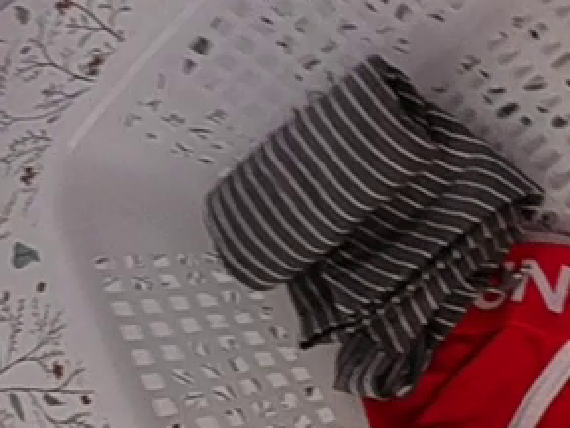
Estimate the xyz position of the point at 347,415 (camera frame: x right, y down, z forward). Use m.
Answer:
(0.024, 0.082, 0.269)

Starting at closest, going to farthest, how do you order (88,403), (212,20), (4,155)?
1. (212,20)
2. (88,403)
3. (4,155)

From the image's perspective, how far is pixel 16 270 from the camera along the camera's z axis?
1.438 feet

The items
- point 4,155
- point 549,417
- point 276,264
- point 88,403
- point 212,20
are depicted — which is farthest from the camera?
point 4,155

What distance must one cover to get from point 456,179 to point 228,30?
0.10m

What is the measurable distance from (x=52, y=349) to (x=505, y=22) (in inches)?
12.69

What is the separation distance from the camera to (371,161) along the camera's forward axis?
246 millimetres

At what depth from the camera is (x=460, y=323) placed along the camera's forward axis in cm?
24.3

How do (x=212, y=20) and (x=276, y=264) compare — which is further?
(x=276, y=264)

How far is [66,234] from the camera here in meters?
0.25

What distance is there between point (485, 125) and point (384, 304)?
0.281 feet

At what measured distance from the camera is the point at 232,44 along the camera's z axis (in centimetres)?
25.1

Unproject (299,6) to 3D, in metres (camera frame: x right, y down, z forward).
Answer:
(0.004, -0.078, 0.247)

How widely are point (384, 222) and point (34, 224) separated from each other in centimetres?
27.4

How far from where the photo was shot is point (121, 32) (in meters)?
0.42

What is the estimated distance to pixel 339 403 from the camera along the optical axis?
0.888 feet

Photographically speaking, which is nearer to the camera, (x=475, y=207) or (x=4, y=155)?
(x=475, y=207)

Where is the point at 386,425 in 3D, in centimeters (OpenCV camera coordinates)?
(3.7, 8.1, 24.8)

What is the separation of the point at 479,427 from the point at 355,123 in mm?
121

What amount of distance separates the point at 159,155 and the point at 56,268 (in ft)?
0.20

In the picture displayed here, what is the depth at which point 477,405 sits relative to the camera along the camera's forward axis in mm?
230

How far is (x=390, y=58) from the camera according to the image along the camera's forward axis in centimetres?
27.7
